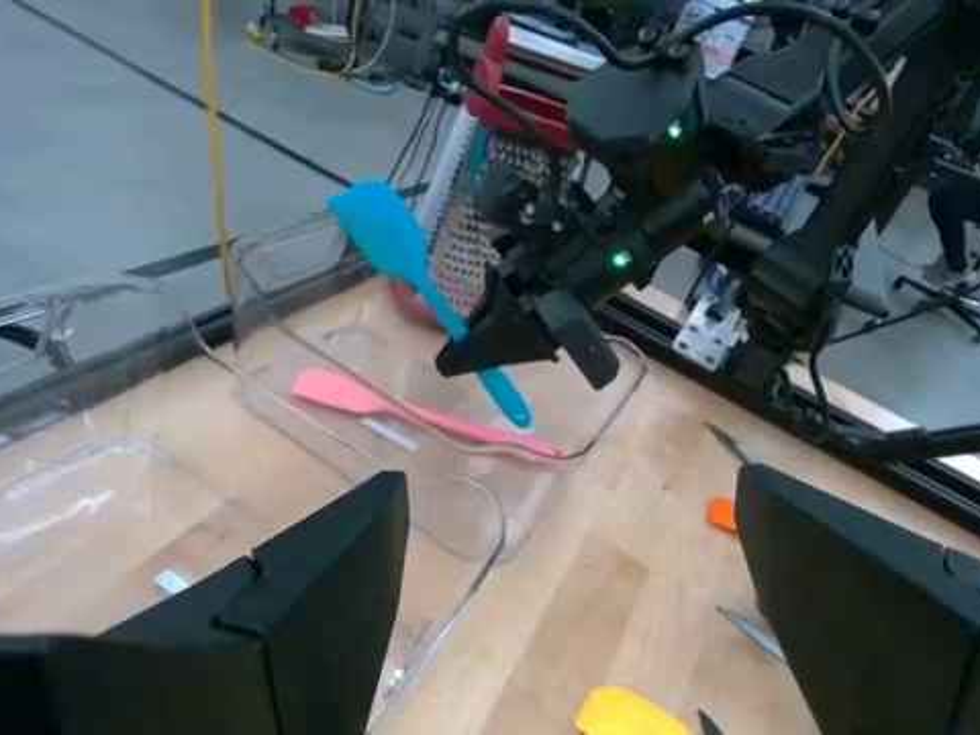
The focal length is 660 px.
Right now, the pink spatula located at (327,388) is forty centimetres from the gripper tips.
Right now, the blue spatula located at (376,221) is thirty centimetres from the gripper tips.
